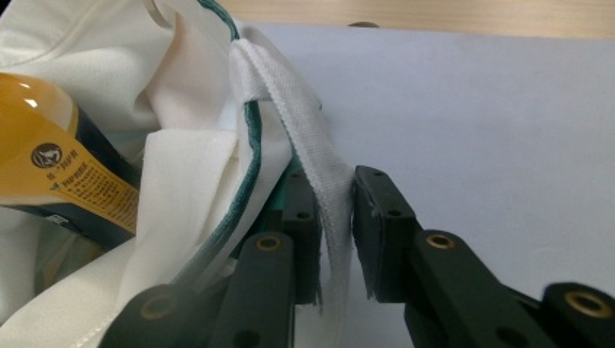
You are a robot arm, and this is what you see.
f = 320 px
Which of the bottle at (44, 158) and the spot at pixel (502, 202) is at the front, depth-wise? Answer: The bottle at (44, 158).
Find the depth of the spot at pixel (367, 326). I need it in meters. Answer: 0.172 m.
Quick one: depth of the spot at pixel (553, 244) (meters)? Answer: 0.172 m.
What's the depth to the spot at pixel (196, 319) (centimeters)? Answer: 5.4 cm.
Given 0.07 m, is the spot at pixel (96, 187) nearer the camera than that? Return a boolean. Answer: False
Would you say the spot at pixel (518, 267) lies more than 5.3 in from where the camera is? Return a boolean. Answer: True
